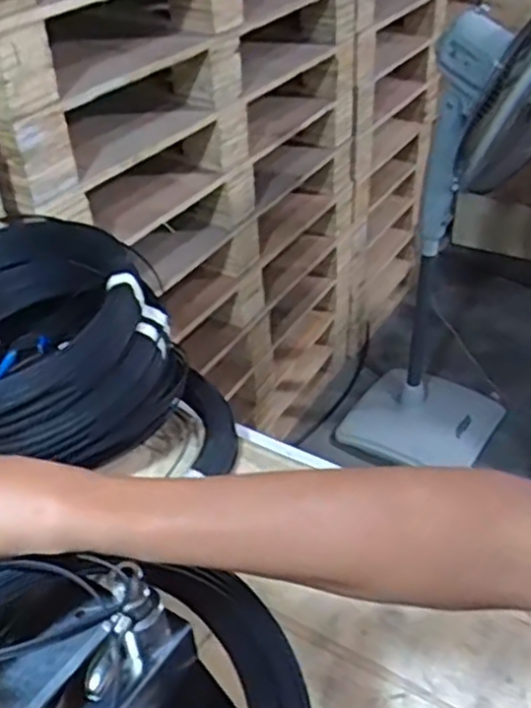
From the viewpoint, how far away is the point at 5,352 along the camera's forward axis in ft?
3.352

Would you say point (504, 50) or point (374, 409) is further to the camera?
point (374, 409)

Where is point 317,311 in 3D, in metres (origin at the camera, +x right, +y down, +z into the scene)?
(0.151, -0.121, 2.090)

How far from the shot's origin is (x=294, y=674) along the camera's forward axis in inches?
19.00

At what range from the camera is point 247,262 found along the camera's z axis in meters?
1.582

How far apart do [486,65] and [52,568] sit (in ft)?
4.190

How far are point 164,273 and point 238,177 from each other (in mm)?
241

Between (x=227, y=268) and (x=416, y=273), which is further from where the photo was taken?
(x=416, y=273)

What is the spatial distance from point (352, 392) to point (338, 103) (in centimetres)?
87.8

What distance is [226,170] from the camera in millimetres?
1423

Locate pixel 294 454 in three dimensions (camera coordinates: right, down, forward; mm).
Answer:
(37, 131, 941)

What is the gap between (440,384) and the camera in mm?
2114

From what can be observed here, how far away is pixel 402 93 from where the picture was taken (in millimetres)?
2134

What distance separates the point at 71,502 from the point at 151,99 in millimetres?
1121

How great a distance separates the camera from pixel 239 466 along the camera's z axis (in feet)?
2.964

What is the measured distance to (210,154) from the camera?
1393 mm

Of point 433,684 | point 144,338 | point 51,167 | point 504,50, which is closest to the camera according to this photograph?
point 433,684

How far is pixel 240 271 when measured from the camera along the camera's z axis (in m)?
1.569

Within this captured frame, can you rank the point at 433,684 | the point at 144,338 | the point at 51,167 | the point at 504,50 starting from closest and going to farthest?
the point at 433,684, the point at 144,338, the point at 51,167, the point at 504,50

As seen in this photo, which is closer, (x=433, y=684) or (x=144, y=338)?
(x=433, y=684)

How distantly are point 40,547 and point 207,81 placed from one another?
109.3 centimetres

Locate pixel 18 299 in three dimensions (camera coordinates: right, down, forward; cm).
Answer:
(-32.4, -7.0, 97.3)

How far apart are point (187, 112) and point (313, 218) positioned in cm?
57.8
